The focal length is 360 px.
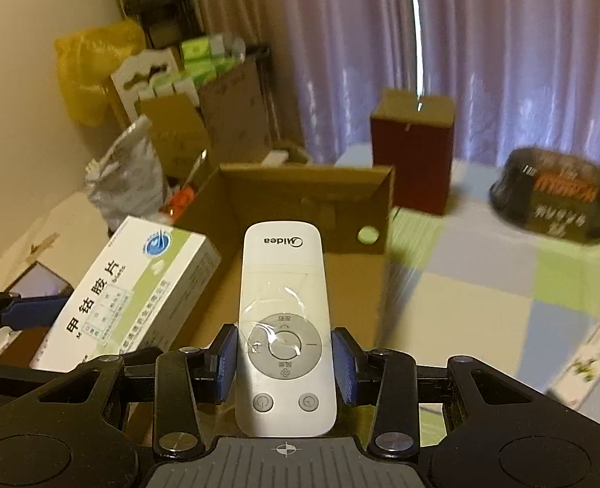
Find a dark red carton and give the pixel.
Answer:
(414, 148)

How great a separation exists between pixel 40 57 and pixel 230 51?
77.0 cm

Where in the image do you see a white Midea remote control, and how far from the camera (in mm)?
(284, 324), 140 mm

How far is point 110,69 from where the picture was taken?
1.126 m

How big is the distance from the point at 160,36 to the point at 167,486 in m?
1.909

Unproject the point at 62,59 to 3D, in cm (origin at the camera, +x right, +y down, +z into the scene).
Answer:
(-89.0, -70.6, 105.3)

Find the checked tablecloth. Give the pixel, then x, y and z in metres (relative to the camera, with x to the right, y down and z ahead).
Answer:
(509, 301), at (0.249, 0.067, 0.382)

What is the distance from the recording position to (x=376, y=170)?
38.5 cm

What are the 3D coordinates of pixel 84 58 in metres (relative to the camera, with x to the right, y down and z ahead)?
(-0.796, -0.696, 1.076)

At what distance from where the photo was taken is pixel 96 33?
43.44 inches

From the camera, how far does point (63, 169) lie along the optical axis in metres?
1.305

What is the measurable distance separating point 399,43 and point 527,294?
1.232 metres

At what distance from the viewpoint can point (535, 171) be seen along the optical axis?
0.422 meters

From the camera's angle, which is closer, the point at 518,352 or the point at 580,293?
the point at 518,352

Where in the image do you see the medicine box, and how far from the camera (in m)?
(123, 295), 0.180 m

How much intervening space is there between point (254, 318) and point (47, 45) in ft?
5.058

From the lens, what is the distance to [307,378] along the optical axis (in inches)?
4.94

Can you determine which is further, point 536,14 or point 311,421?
point 536,14

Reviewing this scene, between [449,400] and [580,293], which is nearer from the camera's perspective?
[449,400]

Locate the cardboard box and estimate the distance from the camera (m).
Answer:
(312,183), 0.414 m

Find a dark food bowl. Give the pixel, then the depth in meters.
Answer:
(551,196), 0.418 meters

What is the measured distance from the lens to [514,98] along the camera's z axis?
1.186 meters

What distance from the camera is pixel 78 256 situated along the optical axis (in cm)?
104.1
